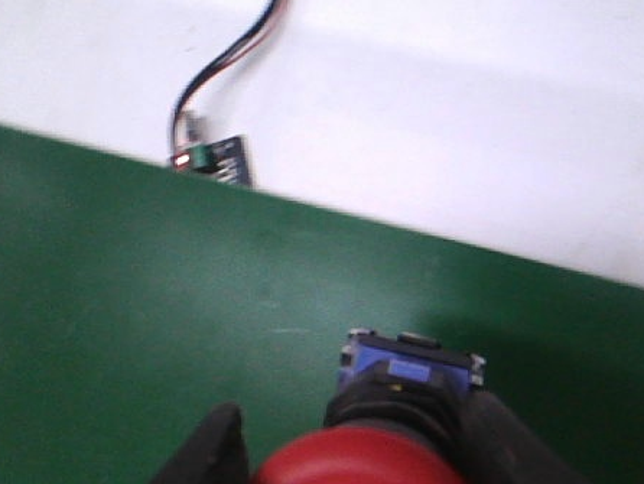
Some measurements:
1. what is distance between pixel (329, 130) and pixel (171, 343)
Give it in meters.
0.117
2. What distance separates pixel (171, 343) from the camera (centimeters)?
24.5
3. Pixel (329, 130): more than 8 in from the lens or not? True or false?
True.
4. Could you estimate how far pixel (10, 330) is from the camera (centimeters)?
26.1
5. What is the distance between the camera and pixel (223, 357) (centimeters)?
24.1
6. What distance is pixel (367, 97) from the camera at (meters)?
0.304
